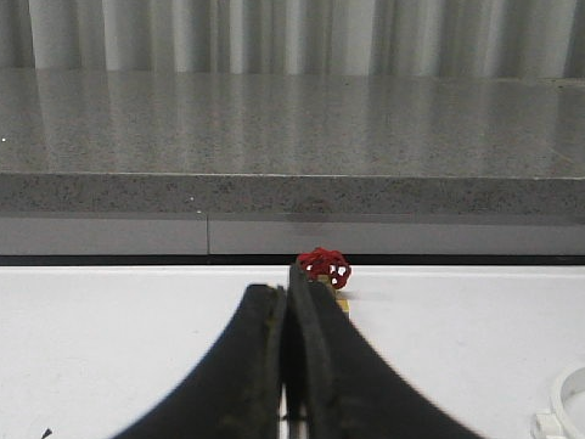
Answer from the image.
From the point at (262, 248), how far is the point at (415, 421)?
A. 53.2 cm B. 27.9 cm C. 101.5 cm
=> A
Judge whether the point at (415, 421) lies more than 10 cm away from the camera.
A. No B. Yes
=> A
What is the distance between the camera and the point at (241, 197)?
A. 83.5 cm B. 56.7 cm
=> B
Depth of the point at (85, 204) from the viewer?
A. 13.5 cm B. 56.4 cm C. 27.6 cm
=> B
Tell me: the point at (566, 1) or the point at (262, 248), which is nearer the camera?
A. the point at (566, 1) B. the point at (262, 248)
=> B
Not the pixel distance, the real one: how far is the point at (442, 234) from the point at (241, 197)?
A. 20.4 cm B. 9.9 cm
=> A
